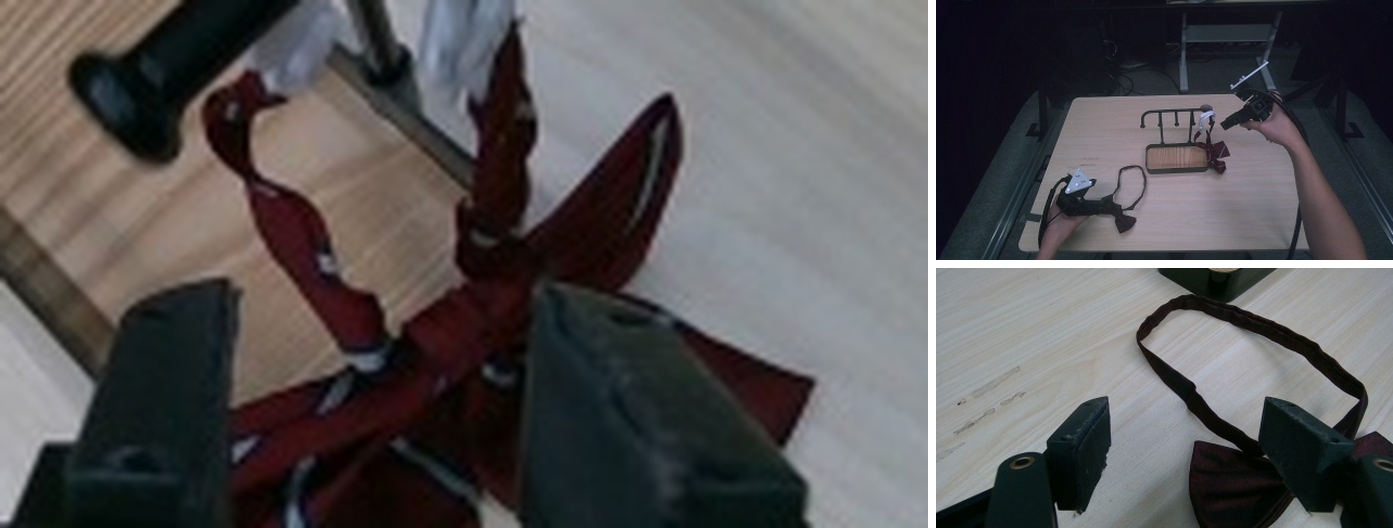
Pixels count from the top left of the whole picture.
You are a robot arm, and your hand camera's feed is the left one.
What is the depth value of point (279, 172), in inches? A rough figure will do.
Point (279, 172) sits about 12 in away.
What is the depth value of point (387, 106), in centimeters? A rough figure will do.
Point (387, 106) sits about 29 cm away.
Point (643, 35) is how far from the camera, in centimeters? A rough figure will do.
That's 31 cm.
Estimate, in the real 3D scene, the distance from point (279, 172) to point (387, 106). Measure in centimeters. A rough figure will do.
3 cm or so.
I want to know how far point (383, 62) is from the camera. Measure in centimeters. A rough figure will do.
Close to 27 cm.
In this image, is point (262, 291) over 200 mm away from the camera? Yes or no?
yes
